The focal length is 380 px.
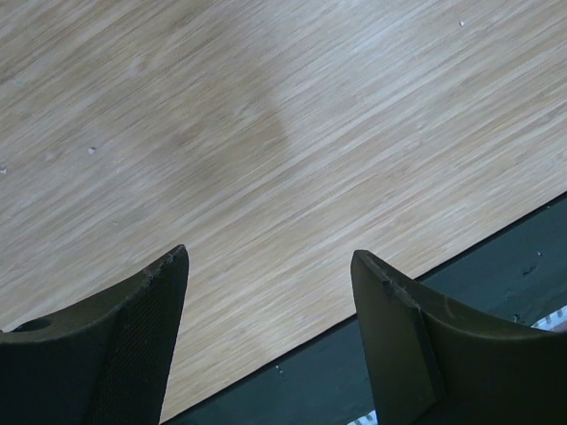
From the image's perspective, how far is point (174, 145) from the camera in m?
0.201

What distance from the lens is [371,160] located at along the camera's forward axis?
0.228 meters

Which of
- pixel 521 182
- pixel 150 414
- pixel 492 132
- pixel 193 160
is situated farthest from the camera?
pixel 521 182

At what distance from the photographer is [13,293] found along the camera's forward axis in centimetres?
22.2

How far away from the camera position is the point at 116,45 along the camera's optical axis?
0.175 m

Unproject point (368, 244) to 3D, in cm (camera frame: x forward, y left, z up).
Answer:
(25.6, -5.7, -2.2)

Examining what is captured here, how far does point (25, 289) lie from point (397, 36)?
257 mm

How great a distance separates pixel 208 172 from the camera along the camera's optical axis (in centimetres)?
21.2

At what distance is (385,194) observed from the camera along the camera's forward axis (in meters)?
0.241

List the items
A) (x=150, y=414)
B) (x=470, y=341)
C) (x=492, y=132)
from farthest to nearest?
(x=492, y=132) > (x=150, y=414) > (x=470, y=341)

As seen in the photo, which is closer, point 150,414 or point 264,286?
point 150,414

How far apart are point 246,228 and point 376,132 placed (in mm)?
96

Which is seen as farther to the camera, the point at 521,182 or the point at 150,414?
the point at 521,182

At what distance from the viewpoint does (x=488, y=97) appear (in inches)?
8.79

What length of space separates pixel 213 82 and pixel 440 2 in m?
0.125

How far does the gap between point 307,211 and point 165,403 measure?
7.44 inches

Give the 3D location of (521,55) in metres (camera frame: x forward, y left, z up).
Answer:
(0.215, -0.137, 0.091)

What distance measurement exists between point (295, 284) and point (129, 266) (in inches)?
4.22

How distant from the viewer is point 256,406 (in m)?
0.306

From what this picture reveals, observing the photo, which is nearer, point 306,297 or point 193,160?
point 193,160

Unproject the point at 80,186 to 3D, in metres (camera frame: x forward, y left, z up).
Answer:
(0.201, 0.109, 0.014)

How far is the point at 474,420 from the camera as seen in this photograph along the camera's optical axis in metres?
0.066

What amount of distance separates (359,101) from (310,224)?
8.0 centimetres
